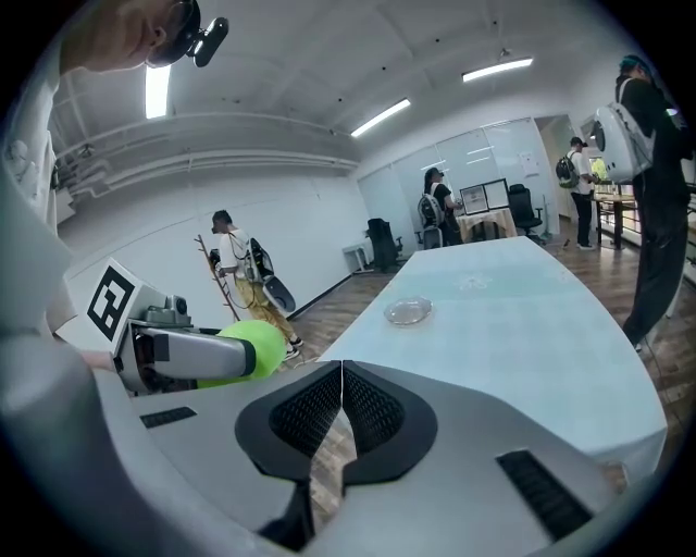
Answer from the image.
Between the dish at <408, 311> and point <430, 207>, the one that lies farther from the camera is point <430, 207>.
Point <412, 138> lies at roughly 292 cm from the camera.
